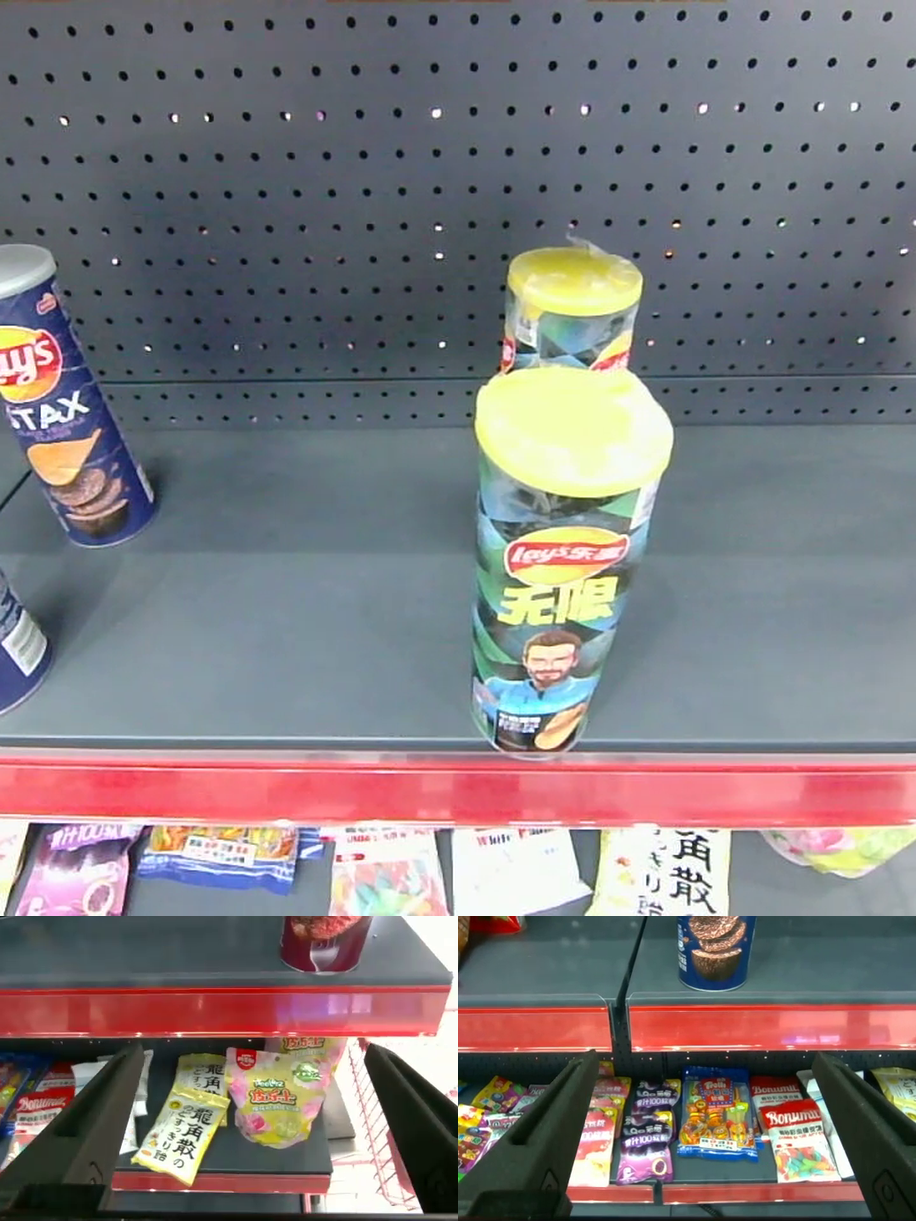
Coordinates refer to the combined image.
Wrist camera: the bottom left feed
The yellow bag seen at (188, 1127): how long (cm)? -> around 18.3 cm
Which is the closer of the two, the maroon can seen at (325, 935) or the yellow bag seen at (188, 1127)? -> the maroon can
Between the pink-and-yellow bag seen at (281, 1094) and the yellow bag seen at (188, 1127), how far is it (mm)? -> around 208 mm
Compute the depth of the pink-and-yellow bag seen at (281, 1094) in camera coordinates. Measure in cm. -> around 49.4 cm
